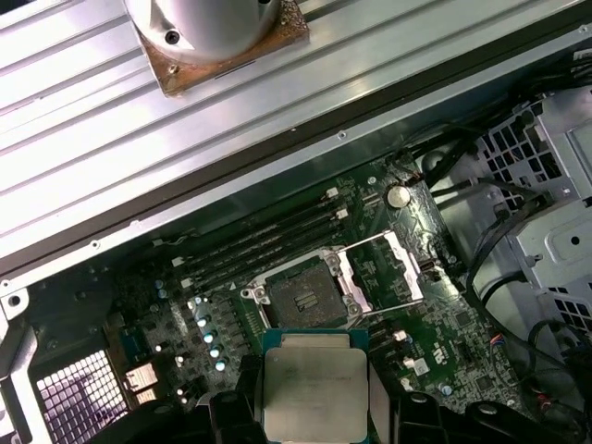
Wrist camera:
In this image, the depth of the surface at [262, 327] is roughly 12.9 inches.
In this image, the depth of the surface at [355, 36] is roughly 14.4 inches.
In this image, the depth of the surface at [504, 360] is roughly 12.7 inches.
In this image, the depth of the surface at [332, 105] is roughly 14.1 inches.
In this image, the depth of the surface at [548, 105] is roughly 10.1 inches.
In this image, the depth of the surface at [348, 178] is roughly 13.2 inches.
